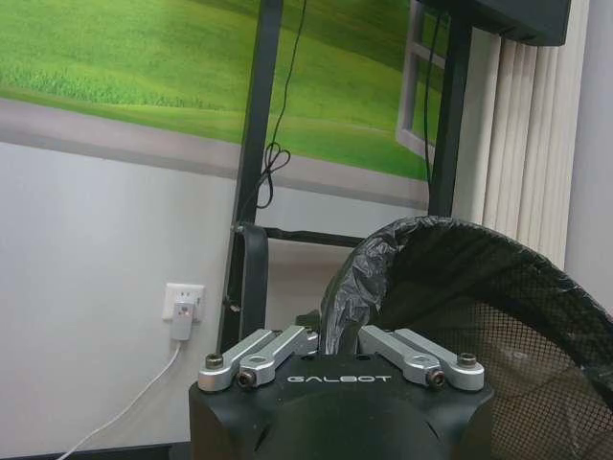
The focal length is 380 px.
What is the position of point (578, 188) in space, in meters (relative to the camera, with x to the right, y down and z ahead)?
(0.824, -0.144, 1.140)

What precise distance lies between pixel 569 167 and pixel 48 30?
4.495 feet

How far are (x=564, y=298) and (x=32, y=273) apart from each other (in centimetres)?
89.5

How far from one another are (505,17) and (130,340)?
3.768 feet

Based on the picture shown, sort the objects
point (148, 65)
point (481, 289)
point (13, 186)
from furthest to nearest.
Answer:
1. point (148, 65)
2. point (13, 186)
3. point (481, 289)

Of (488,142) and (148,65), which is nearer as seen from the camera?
(148,65)

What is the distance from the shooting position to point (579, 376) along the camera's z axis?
0.252 meters

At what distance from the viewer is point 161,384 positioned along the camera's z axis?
861 mm

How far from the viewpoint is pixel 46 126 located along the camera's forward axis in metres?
0.756

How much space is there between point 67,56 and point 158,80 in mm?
176

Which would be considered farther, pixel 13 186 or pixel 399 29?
pixel 399 29

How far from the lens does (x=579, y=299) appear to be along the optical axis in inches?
10.23

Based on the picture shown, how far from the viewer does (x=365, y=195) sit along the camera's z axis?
3.404 ft

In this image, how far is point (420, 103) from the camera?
1.090m

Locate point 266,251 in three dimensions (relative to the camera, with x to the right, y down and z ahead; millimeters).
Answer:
(-75, 29, 676)

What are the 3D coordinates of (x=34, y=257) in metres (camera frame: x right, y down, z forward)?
(-0.558, 0.044, 0.761)

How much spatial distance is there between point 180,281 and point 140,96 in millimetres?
419

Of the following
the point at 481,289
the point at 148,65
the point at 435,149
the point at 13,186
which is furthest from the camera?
the point at 435,149

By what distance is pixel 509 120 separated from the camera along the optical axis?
3.371ft

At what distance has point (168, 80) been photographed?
0.837 m

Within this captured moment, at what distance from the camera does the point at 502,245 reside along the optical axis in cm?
26.3

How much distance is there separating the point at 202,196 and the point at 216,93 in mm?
244

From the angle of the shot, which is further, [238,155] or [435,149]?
[435,149]
